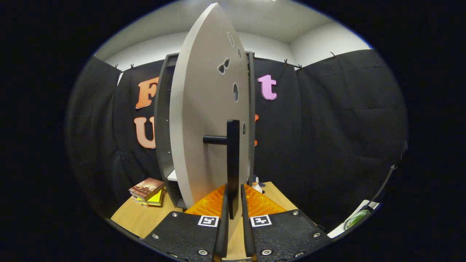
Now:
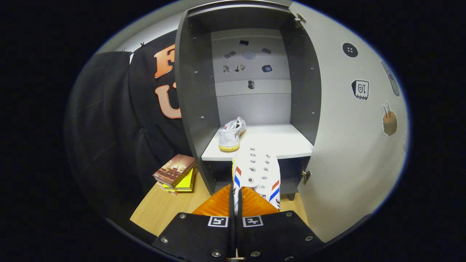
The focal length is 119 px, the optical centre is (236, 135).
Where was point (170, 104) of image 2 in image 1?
[146, 135]
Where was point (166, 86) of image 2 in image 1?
[144, 119]
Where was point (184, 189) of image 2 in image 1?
[154, 203]
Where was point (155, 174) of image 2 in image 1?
[130, 189]
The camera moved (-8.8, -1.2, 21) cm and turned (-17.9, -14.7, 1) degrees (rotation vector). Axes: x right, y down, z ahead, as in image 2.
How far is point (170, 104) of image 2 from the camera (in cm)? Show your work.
Same point in image 1: (146, 135)
Lens distortion: too large to triangulate
Estimated depth: about 71.1 cm
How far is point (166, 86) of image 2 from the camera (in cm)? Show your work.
Same point in image 1: (144, 119)
Lens distortion: too large to triangulate
Estimated depth: about 64.3 cm
